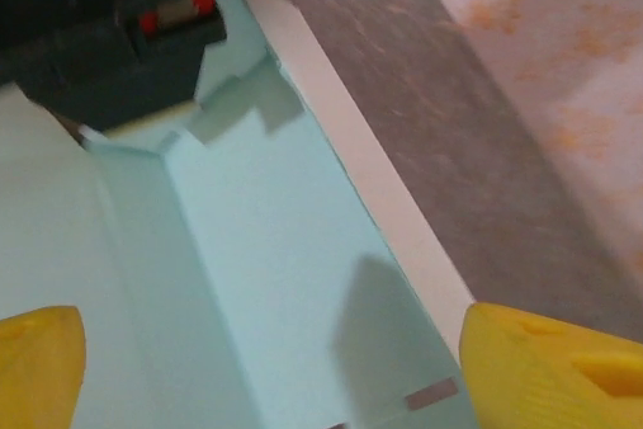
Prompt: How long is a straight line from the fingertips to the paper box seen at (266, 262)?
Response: 118 millimeters

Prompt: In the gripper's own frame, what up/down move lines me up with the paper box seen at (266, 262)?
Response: down by 65 millimeters

